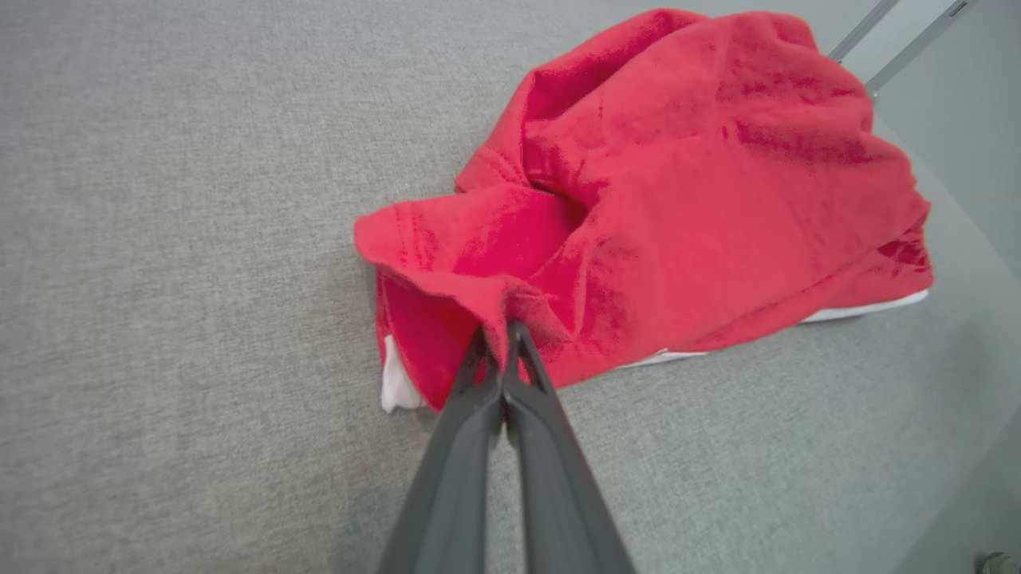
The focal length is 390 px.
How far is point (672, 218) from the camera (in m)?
0.154
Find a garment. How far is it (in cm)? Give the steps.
Pixel: (686, 206)
Endpoints: (593, 38), (673, 350)
Size in the image = √((673 - 593)² + (350 - 38)²) = 322 px
Physical size ≈ 13.2 cm
Distance from the camera = focal length · physical size / size in the image = 390 · 13.2 / 322 = 16.0 cm
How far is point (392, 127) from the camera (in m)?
0.184
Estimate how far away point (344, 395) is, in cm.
12.5
